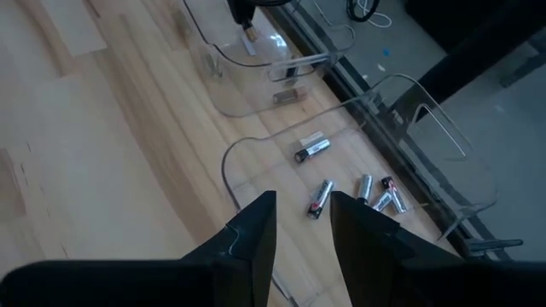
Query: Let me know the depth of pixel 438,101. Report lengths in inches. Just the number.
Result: 45.7
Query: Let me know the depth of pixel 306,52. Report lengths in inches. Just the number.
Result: 16.9
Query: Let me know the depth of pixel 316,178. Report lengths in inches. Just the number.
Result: 13.7
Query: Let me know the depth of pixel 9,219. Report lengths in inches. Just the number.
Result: 9.7
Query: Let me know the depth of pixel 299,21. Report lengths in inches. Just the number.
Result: 17.3
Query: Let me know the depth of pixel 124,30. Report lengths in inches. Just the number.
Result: 14.3
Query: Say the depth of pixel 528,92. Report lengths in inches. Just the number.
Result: 84.6
